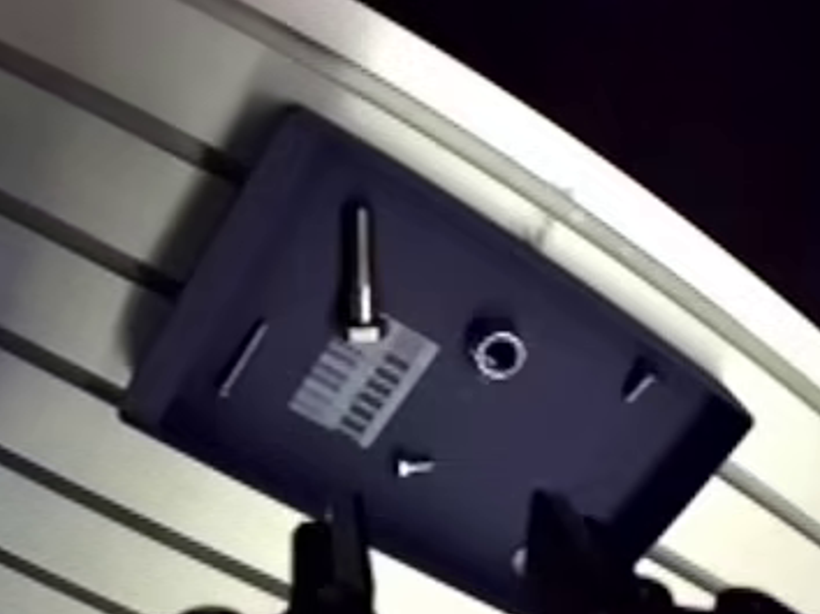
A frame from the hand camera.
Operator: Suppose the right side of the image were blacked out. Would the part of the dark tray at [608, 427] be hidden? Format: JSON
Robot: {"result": "yes"}
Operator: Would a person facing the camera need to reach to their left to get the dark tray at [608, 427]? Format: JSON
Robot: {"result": "yes"}
